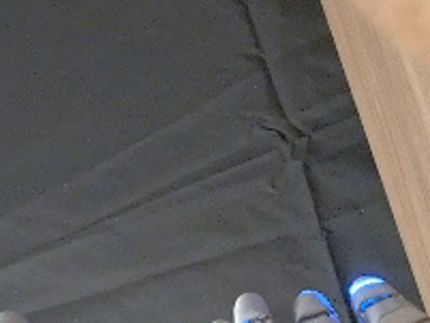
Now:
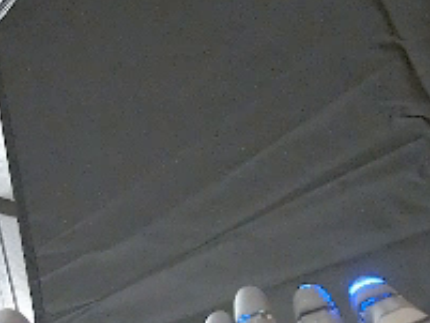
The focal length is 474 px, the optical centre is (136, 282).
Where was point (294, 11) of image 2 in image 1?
[171, 9]
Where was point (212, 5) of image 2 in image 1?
out of view
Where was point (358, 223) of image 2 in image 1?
[215, 226]
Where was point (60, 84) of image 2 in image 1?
out of view
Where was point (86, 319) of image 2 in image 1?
out of view
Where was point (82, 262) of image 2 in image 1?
out of view
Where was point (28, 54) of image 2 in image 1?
out of view
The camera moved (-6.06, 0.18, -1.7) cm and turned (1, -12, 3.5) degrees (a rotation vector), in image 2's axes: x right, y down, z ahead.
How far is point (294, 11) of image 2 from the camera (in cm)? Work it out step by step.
Same point in image 1: (171, 9)
Lens distortion: small, but non-square pixels can throw off triangulation
Depth by eye: about 72.1 cm
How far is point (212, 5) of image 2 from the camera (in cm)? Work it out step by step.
Same point in image 1: out of view, so can't triangulate
Depth by eye: about 81.1 cm
